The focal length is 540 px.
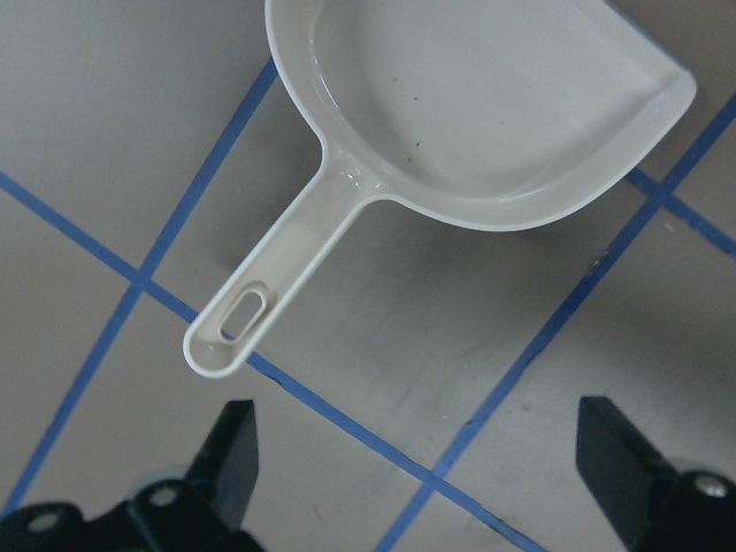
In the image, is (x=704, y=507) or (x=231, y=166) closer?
(x=704, y=507)

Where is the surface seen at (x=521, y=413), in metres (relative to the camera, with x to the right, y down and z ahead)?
(0.096, 0.092, 0.356)

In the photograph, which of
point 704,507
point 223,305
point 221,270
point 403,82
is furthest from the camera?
point 221,270

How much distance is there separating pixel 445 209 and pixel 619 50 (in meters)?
0.138

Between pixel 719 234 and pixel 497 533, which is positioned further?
pixel 497 533

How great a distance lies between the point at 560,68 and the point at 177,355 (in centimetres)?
30.7

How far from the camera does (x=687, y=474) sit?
100 mm

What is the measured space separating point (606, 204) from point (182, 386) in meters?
0.304

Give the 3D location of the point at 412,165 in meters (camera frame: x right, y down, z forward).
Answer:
(0.022, -0.067, 0.331)

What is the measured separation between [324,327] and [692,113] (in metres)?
0.261

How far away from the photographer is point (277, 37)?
29.2cm

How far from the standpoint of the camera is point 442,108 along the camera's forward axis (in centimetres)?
32.4

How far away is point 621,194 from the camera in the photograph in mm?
329

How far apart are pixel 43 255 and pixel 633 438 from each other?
1.235 feet

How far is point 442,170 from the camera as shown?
1.084 feet

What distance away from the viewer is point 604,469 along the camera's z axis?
12.6 cm

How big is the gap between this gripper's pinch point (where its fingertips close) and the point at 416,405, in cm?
20.8

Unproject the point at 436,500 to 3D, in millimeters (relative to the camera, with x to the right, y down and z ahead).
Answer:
(41, 157, 372)

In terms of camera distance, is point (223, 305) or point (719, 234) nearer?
point (223, 305)

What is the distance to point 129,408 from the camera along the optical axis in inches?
14.82

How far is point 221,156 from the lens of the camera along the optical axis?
34.3 cm

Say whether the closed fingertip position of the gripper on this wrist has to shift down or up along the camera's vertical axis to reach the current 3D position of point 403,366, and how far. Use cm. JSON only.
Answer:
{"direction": "down", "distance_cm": 2.2}

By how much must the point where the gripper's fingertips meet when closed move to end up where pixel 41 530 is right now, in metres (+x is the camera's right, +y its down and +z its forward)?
(-0.066, 0.003, -0.072)

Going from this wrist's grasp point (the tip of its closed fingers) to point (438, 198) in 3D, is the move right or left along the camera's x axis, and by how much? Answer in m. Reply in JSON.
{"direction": "right", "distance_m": 0.026}

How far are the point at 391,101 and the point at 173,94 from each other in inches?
5.44

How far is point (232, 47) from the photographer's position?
1.086 ft

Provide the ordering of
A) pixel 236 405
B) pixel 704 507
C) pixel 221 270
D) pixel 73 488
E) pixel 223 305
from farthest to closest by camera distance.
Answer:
pixel 73 488 → pixel 221 270 → pixel 223 305 → pixel 236 405 → pixel 704 507
